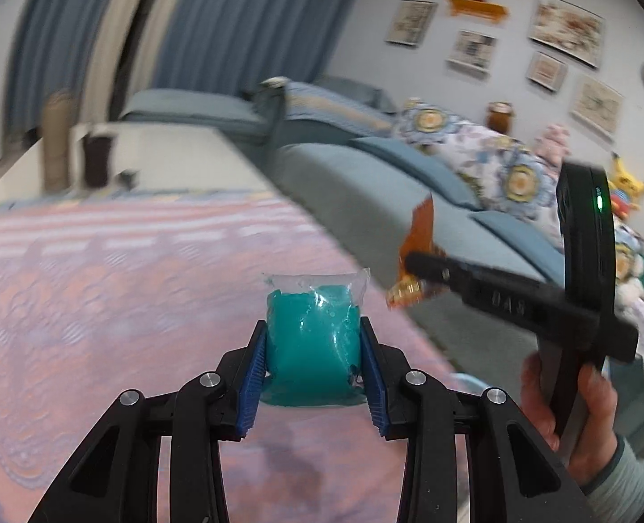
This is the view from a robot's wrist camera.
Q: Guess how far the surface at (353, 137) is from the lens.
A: 49.6 inches
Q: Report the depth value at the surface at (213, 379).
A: 2.9 inches
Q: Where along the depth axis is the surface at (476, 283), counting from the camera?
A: 5.4 inches
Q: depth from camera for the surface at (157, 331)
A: 8.8 inches
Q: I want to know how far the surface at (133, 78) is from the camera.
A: 52.7 inches
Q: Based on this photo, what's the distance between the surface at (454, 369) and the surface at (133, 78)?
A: 98.4 inches
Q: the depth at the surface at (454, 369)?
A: 24.6 inches
